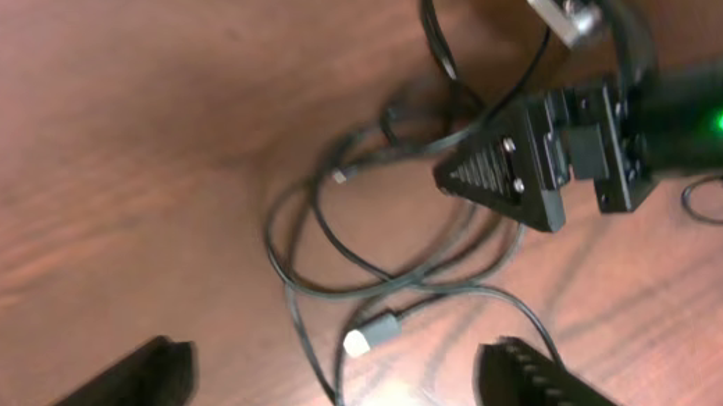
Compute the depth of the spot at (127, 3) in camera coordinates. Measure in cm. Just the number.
36.3
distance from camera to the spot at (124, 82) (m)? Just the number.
0.350
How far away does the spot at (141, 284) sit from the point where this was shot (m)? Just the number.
0.324
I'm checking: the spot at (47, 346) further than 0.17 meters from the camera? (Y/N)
Y
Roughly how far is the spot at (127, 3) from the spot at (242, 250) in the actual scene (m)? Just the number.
0.230
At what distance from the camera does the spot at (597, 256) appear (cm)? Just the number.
33.8
